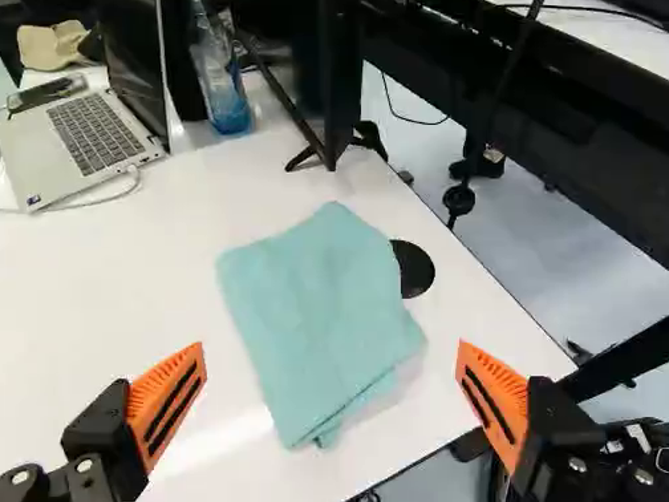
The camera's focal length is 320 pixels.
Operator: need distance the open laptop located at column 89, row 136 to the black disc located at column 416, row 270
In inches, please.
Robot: 23.9 in.
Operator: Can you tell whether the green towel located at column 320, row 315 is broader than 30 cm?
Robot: No.
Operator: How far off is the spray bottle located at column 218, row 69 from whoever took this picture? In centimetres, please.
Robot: 48.7 cm.
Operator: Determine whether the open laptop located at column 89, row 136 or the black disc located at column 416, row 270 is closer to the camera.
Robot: The black disc.
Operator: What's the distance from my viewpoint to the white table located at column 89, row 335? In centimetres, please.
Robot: 34.4 cm.
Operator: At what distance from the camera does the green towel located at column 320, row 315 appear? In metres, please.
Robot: 0.336 m.
